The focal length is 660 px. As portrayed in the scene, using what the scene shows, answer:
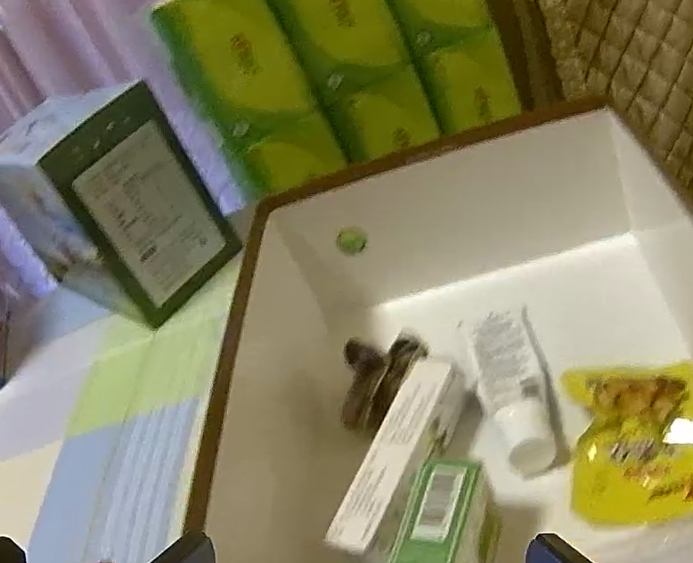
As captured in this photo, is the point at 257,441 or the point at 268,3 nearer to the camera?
the point at 257,441

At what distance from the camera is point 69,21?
4.567ft

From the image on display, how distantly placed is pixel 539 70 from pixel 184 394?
0.44 meters

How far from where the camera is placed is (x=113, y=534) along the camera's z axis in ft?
1.44

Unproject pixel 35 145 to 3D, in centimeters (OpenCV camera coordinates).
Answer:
(-28.3, -13.3, 56.0)

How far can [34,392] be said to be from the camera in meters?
0.63

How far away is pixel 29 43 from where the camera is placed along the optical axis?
1385mm

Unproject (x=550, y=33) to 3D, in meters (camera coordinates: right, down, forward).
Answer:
(0.180, -0.230, 0.560)

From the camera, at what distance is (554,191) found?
1.459ft

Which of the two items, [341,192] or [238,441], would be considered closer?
[238,441]

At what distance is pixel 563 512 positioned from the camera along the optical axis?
31.8cm

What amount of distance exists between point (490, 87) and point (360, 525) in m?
0.40

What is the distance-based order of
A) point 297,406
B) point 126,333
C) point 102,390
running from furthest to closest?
point 126,333, point 102,390, point 297,406

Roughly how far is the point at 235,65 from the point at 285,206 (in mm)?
123

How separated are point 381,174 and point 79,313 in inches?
17.38

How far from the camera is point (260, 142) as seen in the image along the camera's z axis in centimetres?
51.6

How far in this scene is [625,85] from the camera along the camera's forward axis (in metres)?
0.59
